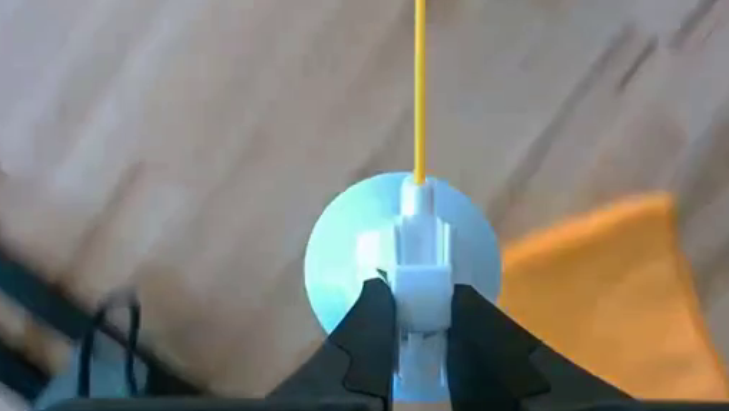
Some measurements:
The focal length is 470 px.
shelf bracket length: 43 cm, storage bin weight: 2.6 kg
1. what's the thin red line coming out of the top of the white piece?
it's actually yellow, and it looks like a thin cord or rod.
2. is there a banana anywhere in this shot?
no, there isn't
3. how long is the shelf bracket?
the shelf bracket is 43 cm long.
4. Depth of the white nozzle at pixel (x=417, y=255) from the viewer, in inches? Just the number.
4.4
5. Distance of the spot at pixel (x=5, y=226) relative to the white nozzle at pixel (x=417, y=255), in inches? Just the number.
14.4
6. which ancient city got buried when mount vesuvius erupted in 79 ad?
pompeii
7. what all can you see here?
a white piece with a thin yellow cord or rod held in black gripper jaws, a pale round disc, a flat orange thing, some dark strap-like bits and a wood-look surface.
